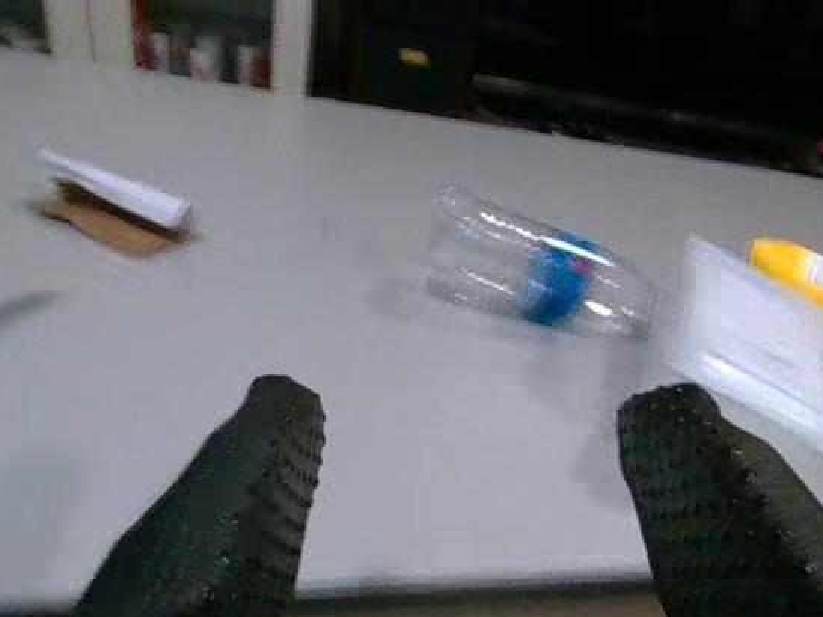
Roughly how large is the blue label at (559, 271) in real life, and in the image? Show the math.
True span ~ 5.1 cm
Edge pixels: (540, 323), (574, 235)
Span in the image = sqrt((574 - 540)**2 + (323 - 235)**2) = 94 px
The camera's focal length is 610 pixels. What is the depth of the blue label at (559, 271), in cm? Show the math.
Depth = focal length * true span / span in the image = 610 * 5.1 / 94 = 33.1 cm
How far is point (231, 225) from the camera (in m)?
0.382
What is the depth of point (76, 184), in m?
0.352
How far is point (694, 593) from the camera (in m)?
0.078
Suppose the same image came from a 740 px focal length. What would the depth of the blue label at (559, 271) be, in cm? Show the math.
Depth = focal length * true span / span in the image = 740 * 5.1 / 94 = 40.1 cm
